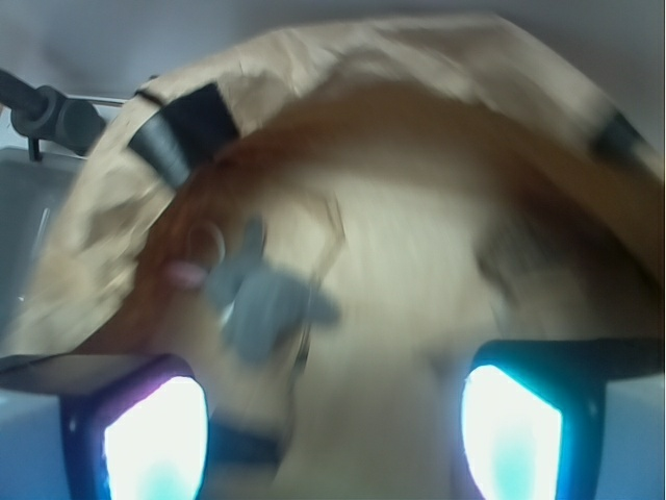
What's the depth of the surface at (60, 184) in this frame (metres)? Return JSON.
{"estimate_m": 0.285}
